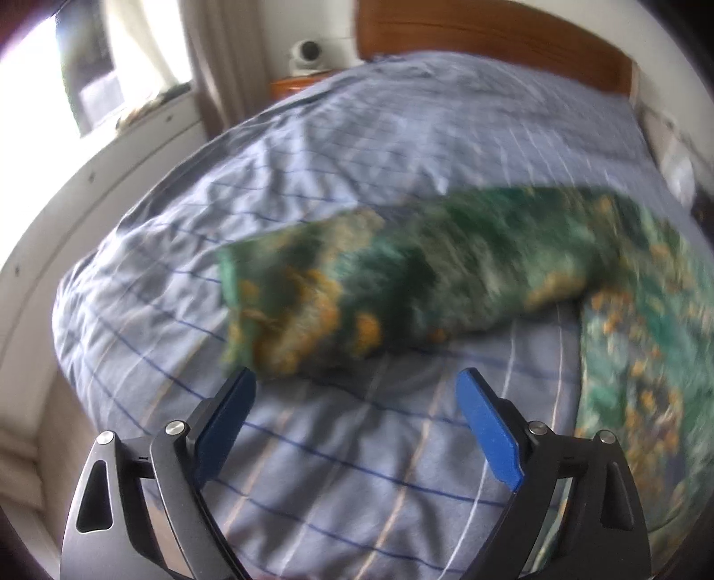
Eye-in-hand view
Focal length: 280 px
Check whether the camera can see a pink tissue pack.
no

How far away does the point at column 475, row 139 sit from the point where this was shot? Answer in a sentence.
That's 412 millimetres.

